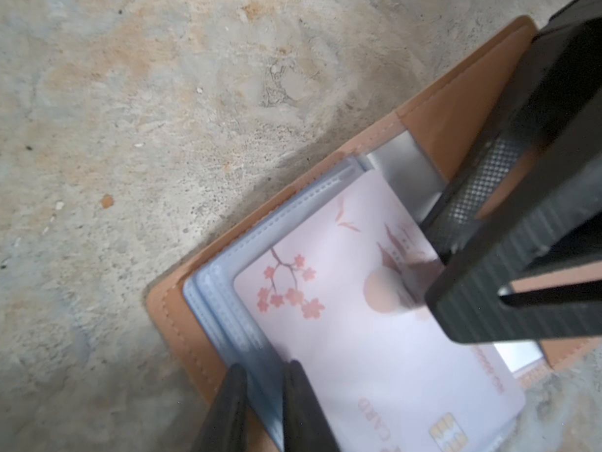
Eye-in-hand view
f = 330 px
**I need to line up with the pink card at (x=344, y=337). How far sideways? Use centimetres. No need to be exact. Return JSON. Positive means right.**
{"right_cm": 2}

